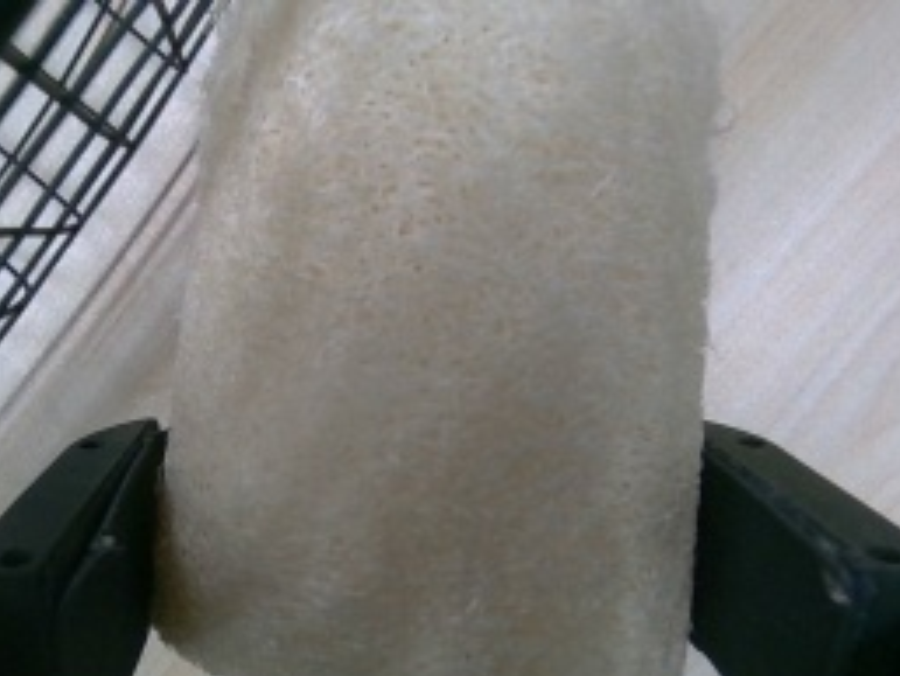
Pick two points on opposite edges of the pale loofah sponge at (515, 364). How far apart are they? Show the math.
Actual span ≈ 5.4 cm
Edge pixels: (177, 345), (702, 376)
Span in pixels = √((702 - 177)² + (376 - 345)²) = 526 px
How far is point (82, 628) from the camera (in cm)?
7.1
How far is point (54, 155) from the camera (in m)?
0.12
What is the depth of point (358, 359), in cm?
7.0
